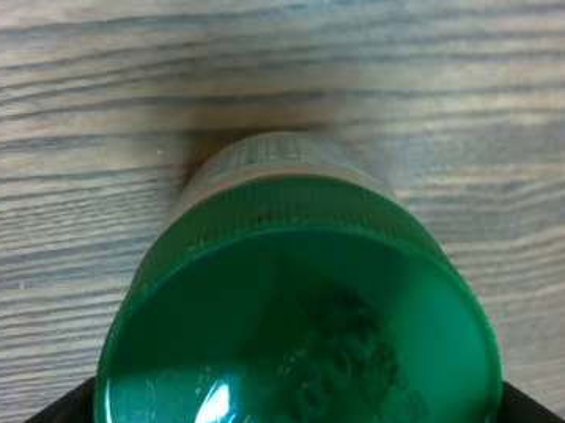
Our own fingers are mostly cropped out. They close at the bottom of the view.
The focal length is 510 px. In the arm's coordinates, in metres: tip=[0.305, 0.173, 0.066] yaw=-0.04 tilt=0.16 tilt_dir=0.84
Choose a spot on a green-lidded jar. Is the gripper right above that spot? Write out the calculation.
Green-lidded jar: at (299, 367)
Going straight down, the gripper lands at: (303, 405)
Gap right in the image ~ -0.002 m
Gap up in the image ~ 0.016 m
Image right, in the arm's axes = (cos(yaw), sin(yaw)) = (cos(-0.04), sin(-0.04)) = (0.999, -0.040)
Image up, in the arm's axes = (-sin(yaw), cos(yaw)) = (0.040, 0.999)
Move = gap right * image right + gap up * image up = -0.002 * (0.999, -0.040) + 0.016 * (0.040, 0.999) = (-0.001, 0.016) m
Target = tip + move = (0.305, 0.173) + (-0.001, 0.016) = (0.304, 0.189) m
Length of the move = sqrt((-0.001)**2 + 0.016**2) = 0.016 m
Lined up (within 0.02 m)? 0.016 < 0.02, so yes
